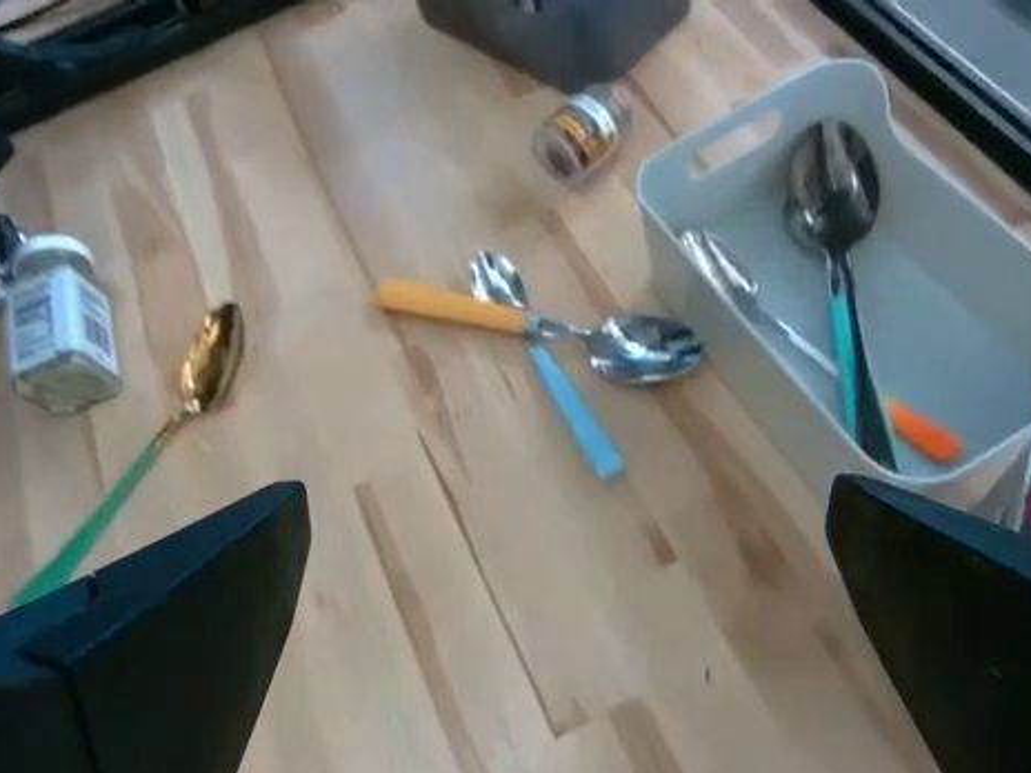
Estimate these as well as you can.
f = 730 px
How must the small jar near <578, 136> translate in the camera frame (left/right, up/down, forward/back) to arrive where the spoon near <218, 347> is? 0.205 meters to the left, then 0.123 meters down, then 0.009 meters back.
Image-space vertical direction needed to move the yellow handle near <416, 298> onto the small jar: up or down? Up.
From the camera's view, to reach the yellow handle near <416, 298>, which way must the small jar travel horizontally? Left.
